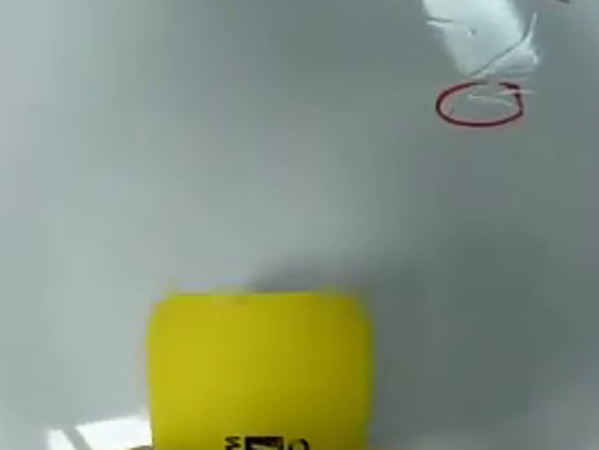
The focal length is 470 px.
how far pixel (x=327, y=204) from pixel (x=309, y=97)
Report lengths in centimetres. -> 4.7 centimetres
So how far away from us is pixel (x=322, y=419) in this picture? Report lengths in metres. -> 0.092 metres
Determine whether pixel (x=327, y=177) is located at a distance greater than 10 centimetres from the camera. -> yep
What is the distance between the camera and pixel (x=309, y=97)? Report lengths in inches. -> 7.4 inches
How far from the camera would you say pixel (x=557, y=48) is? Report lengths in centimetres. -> 20.3 centimetres
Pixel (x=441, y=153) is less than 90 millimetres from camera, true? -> nope
